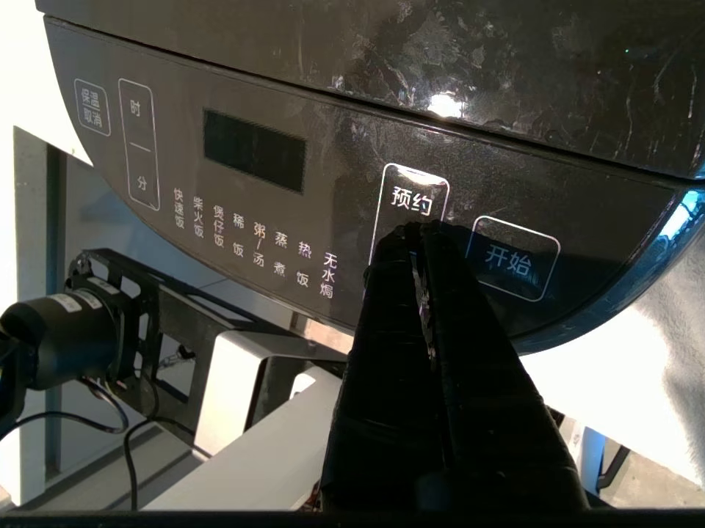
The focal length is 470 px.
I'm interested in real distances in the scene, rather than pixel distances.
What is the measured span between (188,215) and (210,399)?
0.285 meters

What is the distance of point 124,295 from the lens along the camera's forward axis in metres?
0.494

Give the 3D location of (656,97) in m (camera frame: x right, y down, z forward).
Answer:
(0.067, -0.037, 0.100)

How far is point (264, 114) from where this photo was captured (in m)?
0.168

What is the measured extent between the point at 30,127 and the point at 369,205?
58.4 cm

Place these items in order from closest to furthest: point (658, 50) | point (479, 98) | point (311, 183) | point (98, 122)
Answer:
point (658, 50)
point (479, 98)
point (311, 183)
point (98, 122)

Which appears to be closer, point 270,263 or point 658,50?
point 658,50

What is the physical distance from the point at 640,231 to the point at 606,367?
19.7cm

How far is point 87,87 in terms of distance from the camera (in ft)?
0.693

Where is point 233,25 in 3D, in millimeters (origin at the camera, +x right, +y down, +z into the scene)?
(-40, -80, 162)

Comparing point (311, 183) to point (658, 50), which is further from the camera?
point (311, 183)

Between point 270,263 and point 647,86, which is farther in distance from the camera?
point 270,263

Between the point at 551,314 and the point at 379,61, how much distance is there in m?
0.088

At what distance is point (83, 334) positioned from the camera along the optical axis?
1.506ft

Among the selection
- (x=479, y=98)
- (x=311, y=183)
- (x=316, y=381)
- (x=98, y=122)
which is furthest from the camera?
(x=316, y=381)

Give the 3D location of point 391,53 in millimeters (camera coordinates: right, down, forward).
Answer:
(11, -60, 134)

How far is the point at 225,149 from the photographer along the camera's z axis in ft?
0.604

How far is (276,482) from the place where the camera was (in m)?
0.286

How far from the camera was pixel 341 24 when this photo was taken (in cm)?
14.1

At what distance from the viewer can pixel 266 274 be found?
0.190 m

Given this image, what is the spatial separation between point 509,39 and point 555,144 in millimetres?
28

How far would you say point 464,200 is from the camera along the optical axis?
134 mm
